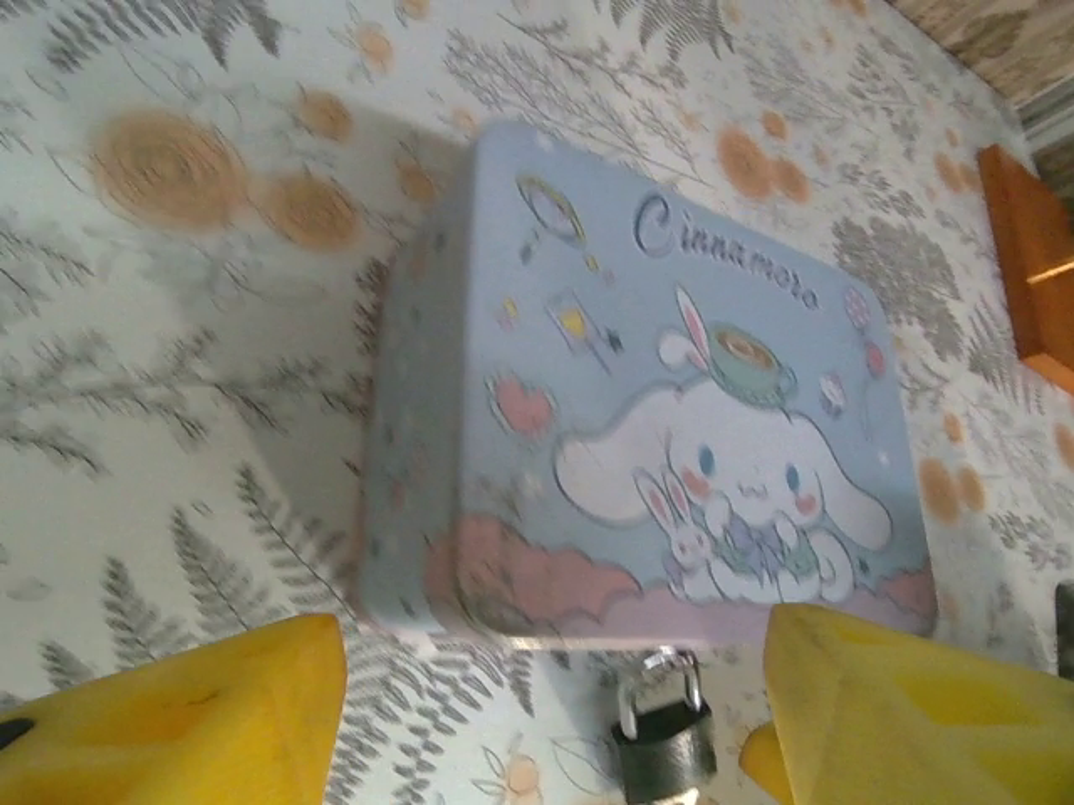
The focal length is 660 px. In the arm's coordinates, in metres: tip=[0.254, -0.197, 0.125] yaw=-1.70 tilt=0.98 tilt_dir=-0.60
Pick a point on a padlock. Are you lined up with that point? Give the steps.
Padlock: at (667, 742)
Where the gripper would land if lowered vertically: (332, 654)
Offset right in the picture ≈ 0.097 m
Offset up in the picture ≈ -0.026 m
Picture right, in the arm's axes = (cos(yaw), sin(yaw)) = (cos(-1.70), sin(-1.70)) = (-0.129, -0.992)
Picture up, in the arm's axes = (-sin(yaw), cos(yaw)) = (0.992, -0.129)
Move = offset right × picture right + offset up × picture up = 0.097 × (-0.129, -0.992) + (-0.026) × (0.992, -0.129) = (-0.038, -0.093) m
Target = tip + move = (0.254, -0.197) + (-0.038, -0.093) = (0.216, -0.290) m
Length of the move = √((-0.038)² + (-0.093)²) = 0.100 m
Lined up (within 0.02 m)? 0.100 ≥ 0.02, so no
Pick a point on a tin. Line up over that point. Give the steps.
Tin: at (638, 386)
Where the gripper would land if lowered vertically: (332, 654)
Offset right in the picture ≈ 0.048 m
Offset up in the picture ≈ 0.063 m
Picture right, in the arm's axes = (cos(yaw), sin(yaw)) = (cos(-1.70), sin(-1.70)) = (-0.129, -0.992)
Picture up, in the arm's axes = (-sin(yaw), cos(yaw)) = (0.992, -0.129)
Move = offset right × picture right + offset up × picture up = 0.048 × (-0.129, -0.992) + 0.063 × (0.992, -0.129) = (0.056, -0.056) m
Target = tip + move = (0.254, -0.197) + (0.056, -0.056) = (0.310, -0.253) m
Length of the move = √(0.056² + (-0.056)²) = 0.079 m
Already lined up (within 0.02 m)? 0.079 ≥ 0.02, so no
